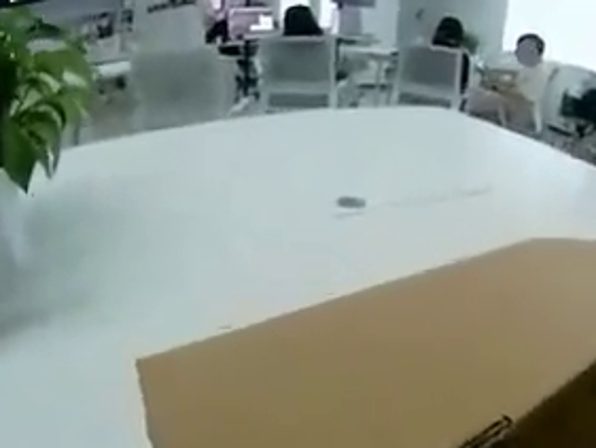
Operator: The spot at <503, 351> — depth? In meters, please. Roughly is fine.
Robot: About 0.12 m.
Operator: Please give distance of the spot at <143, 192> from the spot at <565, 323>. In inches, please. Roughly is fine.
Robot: About 24 in.
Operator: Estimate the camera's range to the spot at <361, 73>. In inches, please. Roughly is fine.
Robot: Roughly 188 in from the viewpoint.
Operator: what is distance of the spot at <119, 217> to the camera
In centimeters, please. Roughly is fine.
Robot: Depth: 58 cm.
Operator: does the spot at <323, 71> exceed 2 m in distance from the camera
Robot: Yes
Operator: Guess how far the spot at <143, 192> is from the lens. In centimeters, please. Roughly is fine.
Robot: Somewhere near 66 cm.
